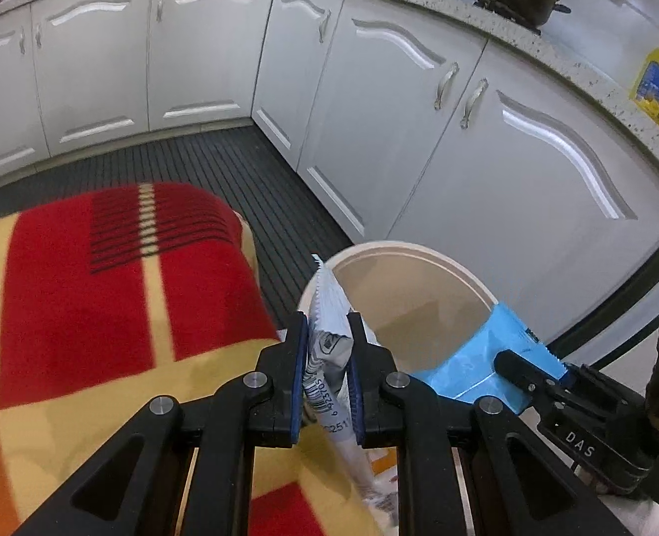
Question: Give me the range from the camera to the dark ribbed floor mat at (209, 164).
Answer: 104.1 cm

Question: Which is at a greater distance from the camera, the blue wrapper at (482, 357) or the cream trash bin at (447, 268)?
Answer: the cream trash bin

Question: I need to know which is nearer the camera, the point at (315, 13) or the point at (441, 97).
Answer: the point at (441, 97)

